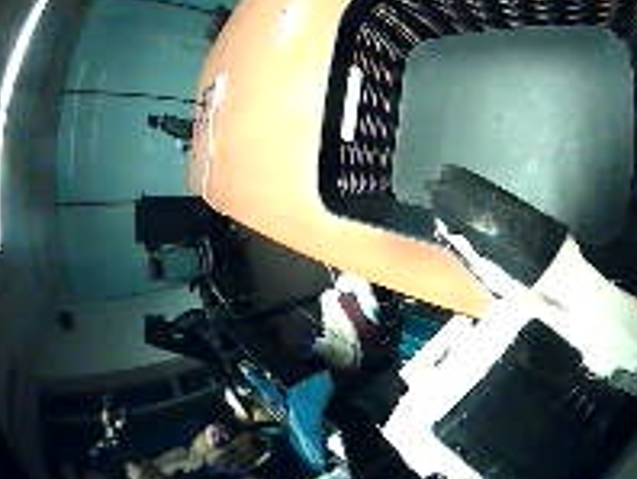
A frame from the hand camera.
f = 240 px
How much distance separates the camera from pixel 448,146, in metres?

0.278 m

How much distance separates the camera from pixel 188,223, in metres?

3.317 m

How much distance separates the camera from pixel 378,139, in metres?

0.333 m

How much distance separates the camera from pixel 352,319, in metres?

1.158 m

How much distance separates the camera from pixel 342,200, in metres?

0.324 m

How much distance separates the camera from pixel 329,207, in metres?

0.300 m

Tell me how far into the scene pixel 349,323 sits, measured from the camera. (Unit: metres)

1.153 m

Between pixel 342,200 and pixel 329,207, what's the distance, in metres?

0.033 m

